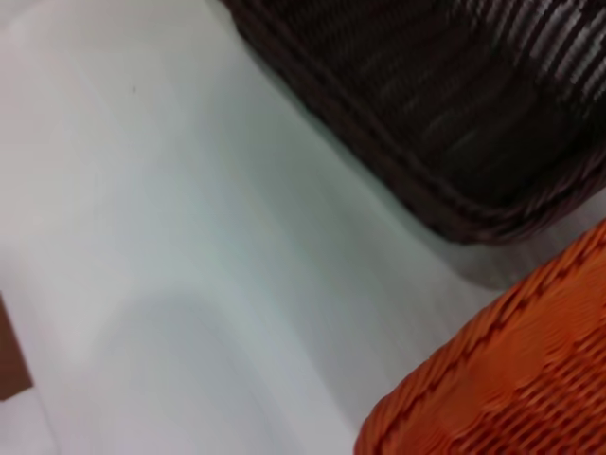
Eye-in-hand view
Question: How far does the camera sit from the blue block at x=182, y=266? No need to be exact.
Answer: I can't see the blue block here.

Question: Is the surface at x=51, y=33 nearer than 20in to the camera or not?
Answer: yep

Question: I want to know how far the brown basket at x=444, y=113 is from the surface at x=106, y=54. No need to be exact.
Answer: 10in

